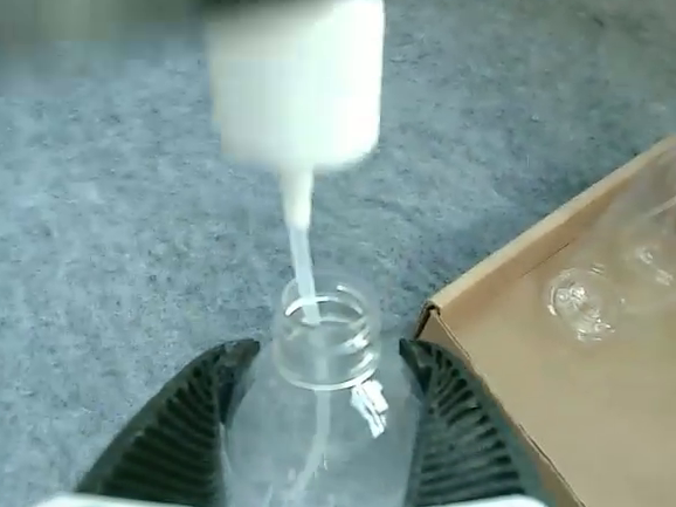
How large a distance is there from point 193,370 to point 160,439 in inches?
0.74

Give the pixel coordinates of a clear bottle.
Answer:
(309, 436)

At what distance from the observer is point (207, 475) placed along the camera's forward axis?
0.087 meters

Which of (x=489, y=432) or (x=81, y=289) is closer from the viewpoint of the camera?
(x=489, y=432)

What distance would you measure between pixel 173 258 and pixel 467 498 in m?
0.185

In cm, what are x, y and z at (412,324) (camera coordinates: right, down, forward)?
(3.2, 3.1, 22.7)

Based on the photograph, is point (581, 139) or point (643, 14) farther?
point (643, 14)

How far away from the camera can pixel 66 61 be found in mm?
293

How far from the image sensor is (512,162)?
277 millimetres

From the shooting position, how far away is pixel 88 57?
29.4cm

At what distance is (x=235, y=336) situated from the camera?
0.219m

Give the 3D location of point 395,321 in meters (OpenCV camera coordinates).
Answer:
(0.025, 0.029, 0.227)

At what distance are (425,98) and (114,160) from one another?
0.552ft

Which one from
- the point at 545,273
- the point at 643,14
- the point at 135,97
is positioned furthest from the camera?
the point at 643,14

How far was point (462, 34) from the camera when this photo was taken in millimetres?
326

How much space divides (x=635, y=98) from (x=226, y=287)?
0.849ft

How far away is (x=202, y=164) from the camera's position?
26.3 cm

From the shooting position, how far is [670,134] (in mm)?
295
